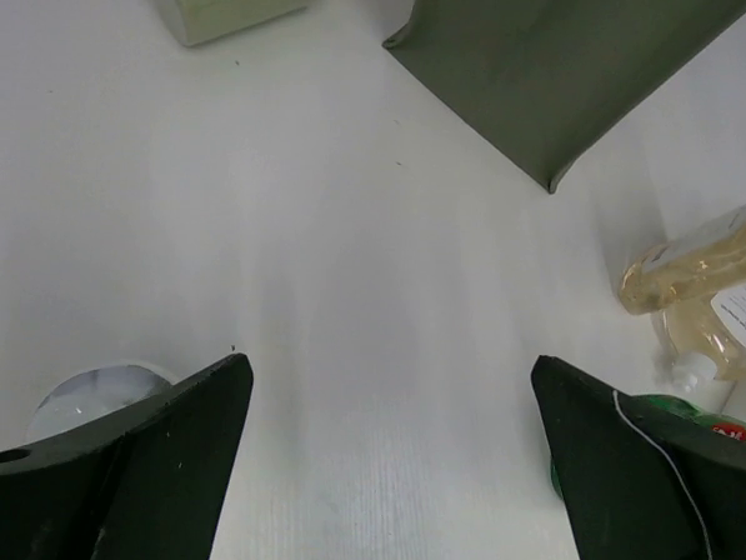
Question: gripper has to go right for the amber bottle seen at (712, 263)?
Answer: yep

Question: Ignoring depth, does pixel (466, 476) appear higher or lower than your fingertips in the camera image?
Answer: lower

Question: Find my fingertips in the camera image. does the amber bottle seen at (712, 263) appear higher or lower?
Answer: higher

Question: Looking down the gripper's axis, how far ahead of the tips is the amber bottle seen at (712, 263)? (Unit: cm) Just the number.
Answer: 18.1

